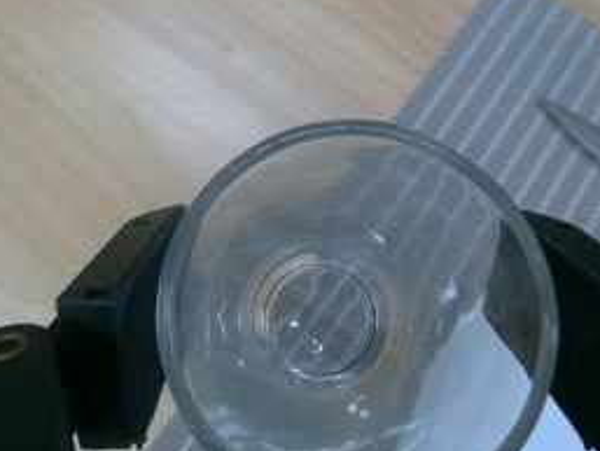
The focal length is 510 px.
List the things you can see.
Glass, striped placemat, wooden surface, black gripper fingers, pointed grey object, white object
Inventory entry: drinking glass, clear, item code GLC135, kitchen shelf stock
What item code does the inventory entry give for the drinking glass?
The item code for the drinking glass is GLC135.
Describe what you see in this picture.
A clear glass is held between two black gripper fingers above a light wooden surface with a grey striped placemat.
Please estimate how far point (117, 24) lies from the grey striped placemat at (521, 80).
215 millimeters
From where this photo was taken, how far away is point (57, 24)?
252 millimeters
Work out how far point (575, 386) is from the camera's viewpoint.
81 millimeters
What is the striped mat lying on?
The striped mat is lying on a light wooden surface.
